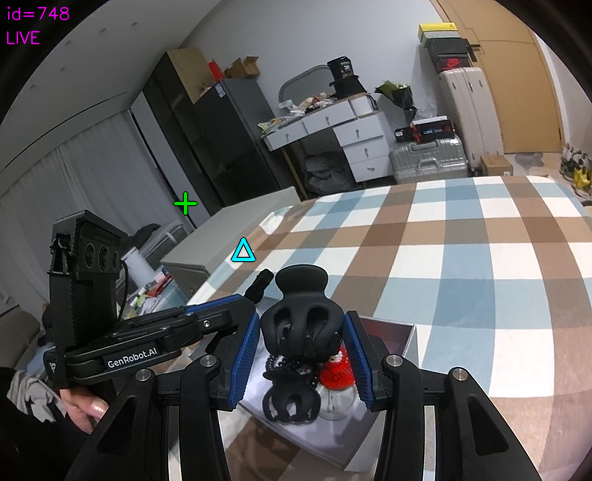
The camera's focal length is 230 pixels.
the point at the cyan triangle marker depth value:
0.49 m
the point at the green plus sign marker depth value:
2.85 m
